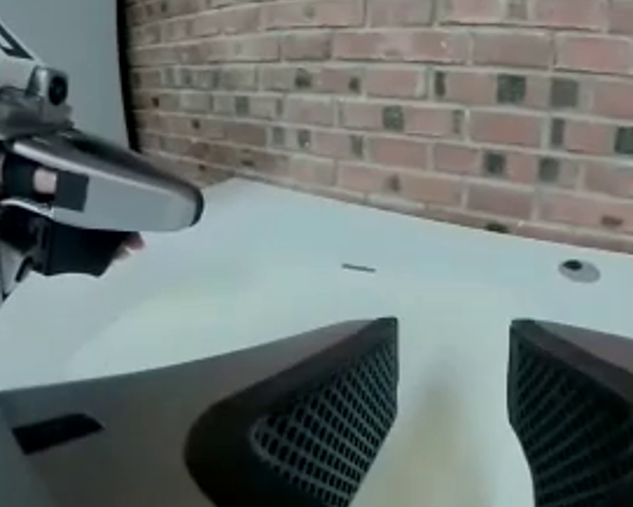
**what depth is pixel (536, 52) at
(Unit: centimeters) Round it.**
35 centimeters

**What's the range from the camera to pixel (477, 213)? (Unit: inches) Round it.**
21 inches

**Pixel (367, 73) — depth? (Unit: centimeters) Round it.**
52 centimeters

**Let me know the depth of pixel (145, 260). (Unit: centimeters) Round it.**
56 centimeters

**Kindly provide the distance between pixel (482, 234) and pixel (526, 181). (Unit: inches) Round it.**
4 inches

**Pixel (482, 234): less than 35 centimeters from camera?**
Nope

